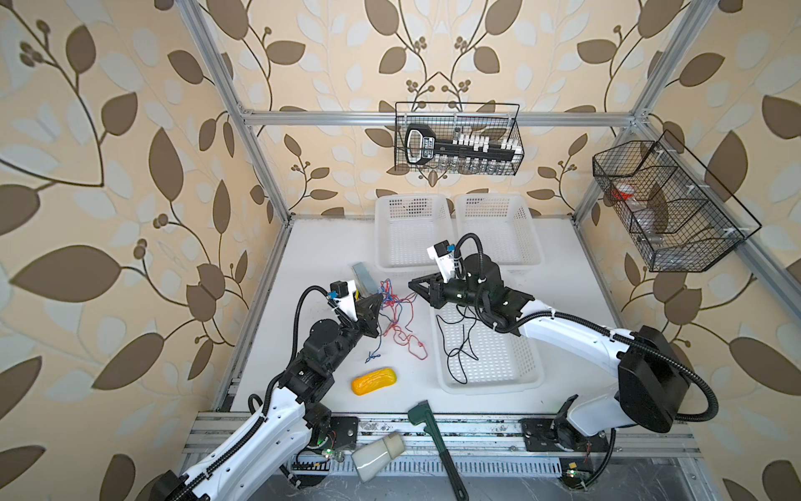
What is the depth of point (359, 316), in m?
0.668
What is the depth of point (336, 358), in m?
0.625
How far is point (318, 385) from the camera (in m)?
0.575
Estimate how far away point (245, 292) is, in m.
0.985
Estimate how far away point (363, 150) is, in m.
1.038
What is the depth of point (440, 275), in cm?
69.0
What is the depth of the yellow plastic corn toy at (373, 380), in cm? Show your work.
Opposite edges: (350, 388), (396, 373)
Actual span ≈ 12.3 cm
Apparent span = √((396 - 350)² + (388 - 373)²) = 48 px
Focal length ≈ 310 px
Depth = focal length × actual span / apparent span = 310 × 12.3 / 48 = 79.4 cm
